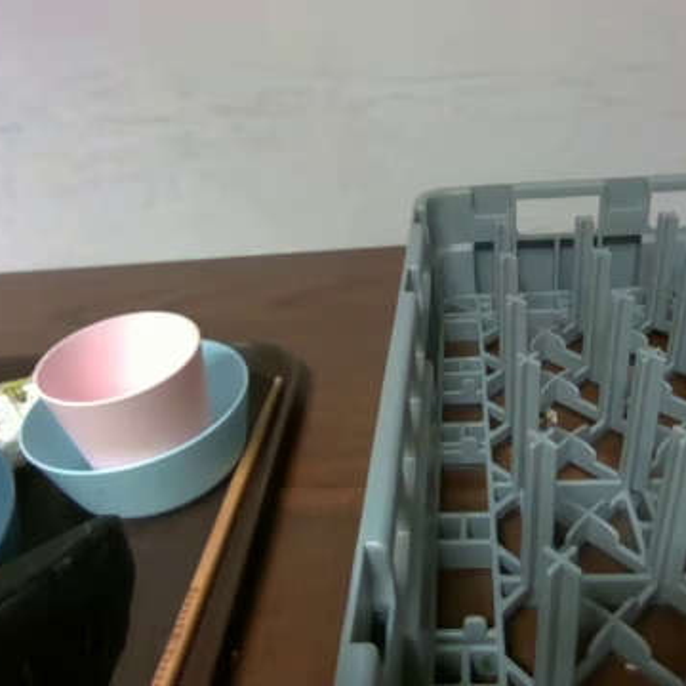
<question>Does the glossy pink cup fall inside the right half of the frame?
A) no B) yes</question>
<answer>A</answer>
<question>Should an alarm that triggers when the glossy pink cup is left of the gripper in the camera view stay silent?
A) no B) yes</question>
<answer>A</answer>
